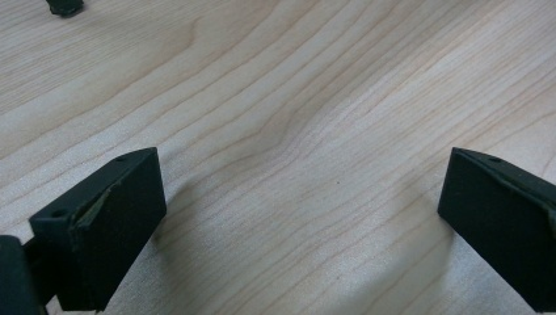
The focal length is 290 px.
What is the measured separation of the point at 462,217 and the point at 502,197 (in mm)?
18

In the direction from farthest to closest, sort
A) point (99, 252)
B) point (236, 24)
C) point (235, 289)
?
point (236, 24) > point (235, 289) > point (99, 252)

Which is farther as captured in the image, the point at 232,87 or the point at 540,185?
the point at 232,87

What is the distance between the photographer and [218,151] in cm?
14.4

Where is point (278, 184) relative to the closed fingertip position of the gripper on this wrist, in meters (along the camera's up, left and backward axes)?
(-0.005, 0.009, -0.024)

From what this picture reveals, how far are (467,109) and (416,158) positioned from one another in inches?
1.77

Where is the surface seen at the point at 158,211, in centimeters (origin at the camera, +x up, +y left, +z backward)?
(-1.8, 3.9, -9.3)

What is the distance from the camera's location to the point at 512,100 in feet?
0.52

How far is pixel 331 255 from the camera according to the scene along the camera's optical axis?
0.409 ft

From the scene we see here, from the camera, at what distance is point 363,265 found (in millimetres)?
123

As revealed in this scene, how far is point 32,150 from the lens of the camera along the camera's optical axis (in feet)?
0.47

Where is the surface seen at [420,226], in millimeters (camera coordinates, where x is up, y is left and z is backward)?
(-31, -65, -130)

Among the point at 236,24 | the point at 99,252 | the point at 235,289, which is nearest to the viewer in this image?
the point at 99,252

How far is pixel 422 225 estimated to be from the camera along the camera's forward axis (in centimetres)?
13.0

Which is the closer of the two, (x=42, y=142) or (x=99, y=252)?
(x=99, y=252)

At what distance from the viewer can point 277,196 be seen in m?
0.14

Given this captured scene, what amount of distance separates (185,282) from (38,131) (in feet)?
0.36

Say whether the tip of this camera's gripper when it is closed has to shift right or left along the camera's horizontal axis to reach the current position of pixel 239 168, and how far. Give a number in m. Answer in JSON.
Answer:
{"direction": "left", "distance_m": 0.029}

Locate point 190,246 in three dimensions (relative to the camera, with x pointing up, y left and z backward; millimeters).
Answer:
(-39, 39, -126)

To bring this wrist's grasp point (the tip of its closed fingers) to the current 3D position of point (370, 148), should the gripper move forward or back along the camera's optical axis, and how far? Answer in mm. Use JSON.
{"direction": "forward", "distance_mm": 31}

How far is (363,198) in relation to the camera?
13.5cm

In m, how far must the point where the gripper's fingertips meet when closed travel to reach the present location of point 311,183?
0.03

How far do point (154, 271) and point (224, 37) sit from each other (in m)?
0.13

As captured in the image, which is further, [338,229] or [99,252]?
[338,229]

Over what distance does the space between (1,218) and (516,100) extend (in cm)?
26.6

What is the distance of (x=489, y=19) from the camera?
0.18 metres

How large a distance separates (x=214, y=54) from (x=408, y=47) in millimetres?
116
